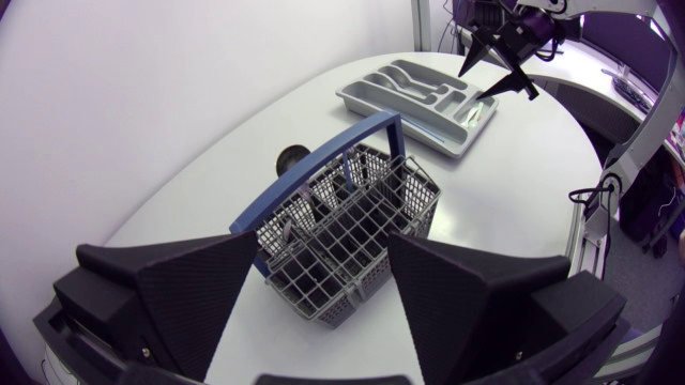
Nearer to camera: the spot at (177, 227), or the spot at (434, 202)?
=> spot at (434, 202)
Camera distance of the spot at (182, 45), in millimetres? Leave out the unit.
=> 490
checking depth order, the spot at (307, 98) or the spot at (191, 172) nearer the camera?
=> spot at (191, 172)
Is the camera closer to the spot at (232, 303) than to the spot at (162, 44)? Answer yes or no.
=> Yes
How long would a straight line from the spot at (191, 172) to the spot at (177, 227) be, in millimetres? Leave out the unit.
=> 189
